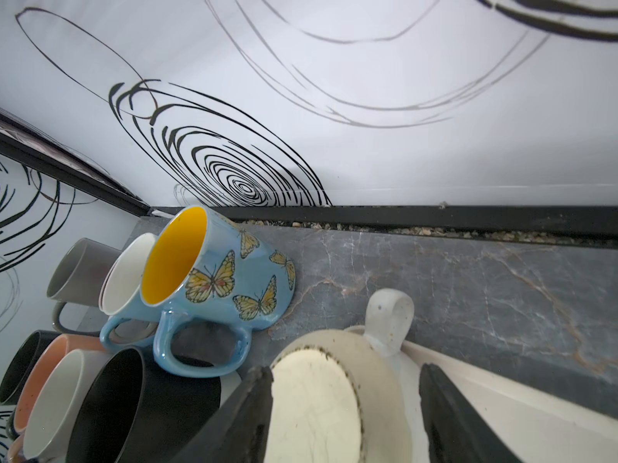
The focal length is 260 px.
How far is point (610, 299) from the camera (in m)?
0.158
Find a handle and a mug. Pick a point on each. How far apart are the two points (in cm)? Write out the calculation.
Handle: at (174, 320), depth: about 20.4 cm
Mug: at (216, 275), depth: about 20.4 cm
Offset in the image plane: about 4.7 cm
Depth offset = 20.4 - 20.4 = 0.0 cm
Straight-line distance = sqrt(offset in the image plane^2 + depth offset^2) = sqrt(4.7^2 + 0.0^2) = 4.7 cm
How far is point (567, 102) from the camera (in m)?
0.144
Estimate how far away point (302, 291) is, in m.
0.280
